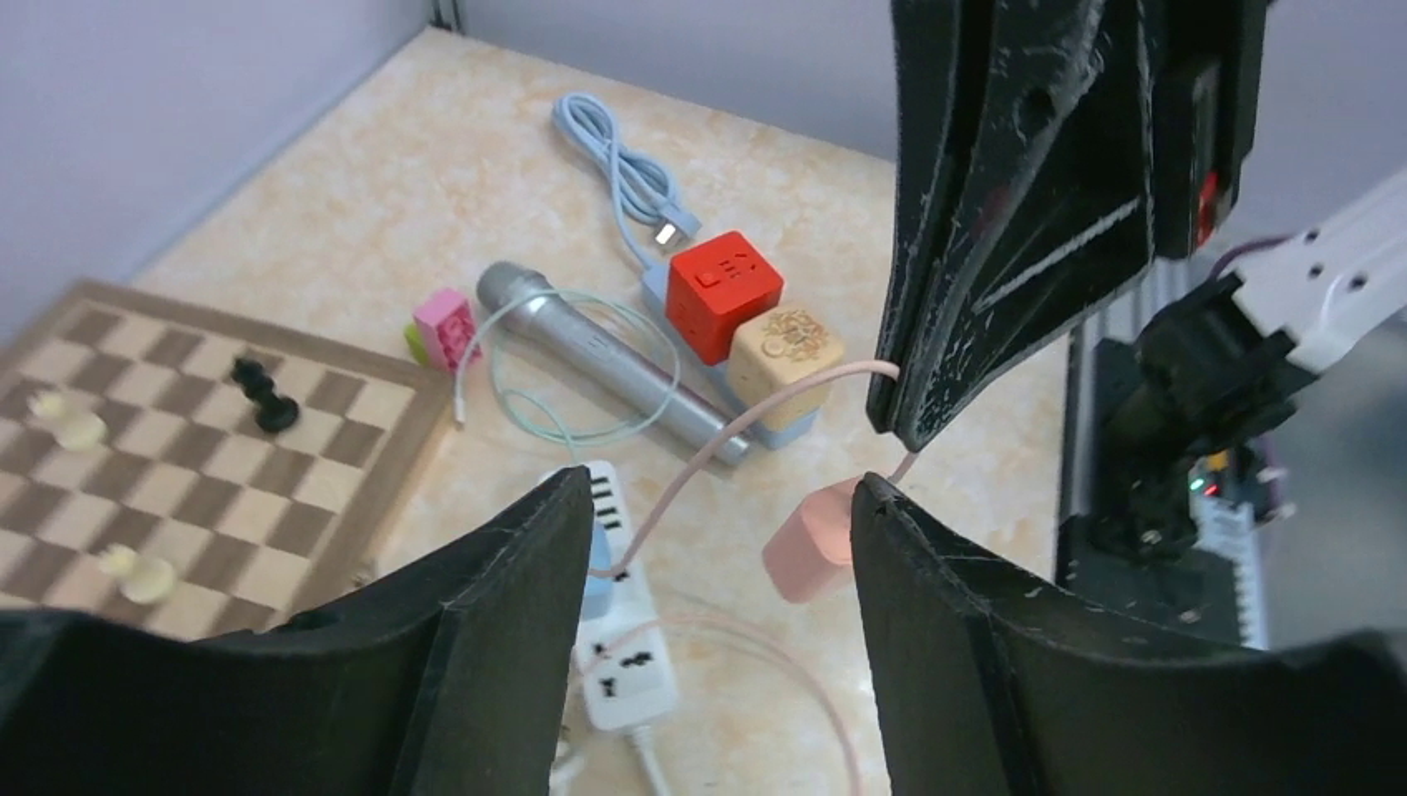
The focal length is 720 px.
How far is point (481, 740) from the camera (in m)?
0.08
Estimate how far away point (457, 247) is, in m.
0.59
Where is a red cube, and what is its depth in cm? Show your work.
Pixel: (725, 282)
Edges: (677, 330), (755, 251)
Span in the image = sqrt((755 - 677)^2 + (330 - 251)^2) = 111 px
Actual span ≈ 7.9 cm
Depth = focal length * actual span / span in the image = 720 * 7.9 / 111 = 51.2 cm
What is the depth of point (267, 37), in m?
0.60
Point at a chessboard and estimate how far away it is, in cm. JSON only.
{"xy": [256, 506], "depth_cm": 42.5}
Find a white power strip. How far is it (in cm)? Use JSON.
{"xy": [628, 689], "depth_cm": 38.5}
